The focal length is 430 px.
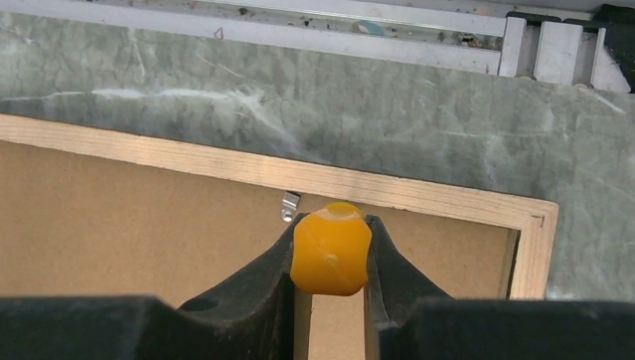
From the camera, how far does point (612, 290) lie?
0.651 feet

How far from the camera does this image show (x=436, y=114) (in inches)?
8.51

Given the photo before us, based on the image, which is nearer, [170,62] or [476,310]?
[476,310]

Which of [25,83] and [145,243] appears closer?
[145,243]

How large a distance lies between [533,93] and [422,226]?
0.283 feet

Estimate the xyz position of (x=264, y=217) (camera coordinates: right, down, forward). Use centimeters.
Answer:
(-2.7, 2.0, 23.1)

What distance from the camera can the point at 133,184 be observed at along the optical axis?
24.7 cm

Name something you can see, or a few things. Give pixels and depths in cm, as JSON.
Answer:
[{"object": "board", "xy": [106, 224], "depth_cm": 25.0}, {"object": "small orange-yellow knob", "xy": [331, 251], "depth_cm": 9.6}, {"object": "metal clip", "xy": [292, 203], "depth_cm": 22.2}]

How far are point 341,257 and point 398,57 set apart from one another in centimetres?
16.8

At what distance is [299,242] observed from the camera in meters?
0.099

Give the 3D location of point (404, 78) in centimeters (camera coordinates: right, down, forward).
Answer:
(4.6, -5.3, 22.0)

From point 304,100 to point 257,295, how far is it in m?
0.164

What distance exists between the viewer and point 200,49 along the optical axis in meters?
0.245

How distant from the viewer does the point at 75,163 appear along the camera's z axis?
0.833ft

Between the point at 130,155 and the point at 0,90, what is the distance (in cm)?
11.0

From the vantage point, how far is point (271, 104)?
236mm

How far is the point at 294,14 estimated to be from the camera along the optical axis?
0.253m
